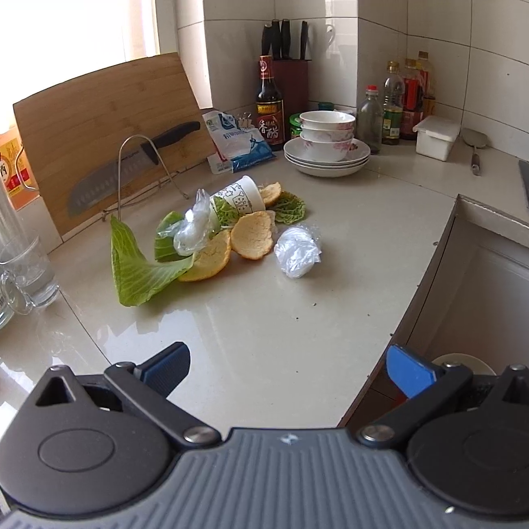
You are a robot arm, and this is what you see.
[INFO] pale counter in frame: Yes
[INFO] cutting board position in the image: (105, 134)
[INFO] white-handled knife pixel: Not visible
[INFO] crumpled plastic ball pixel: (296, 252)
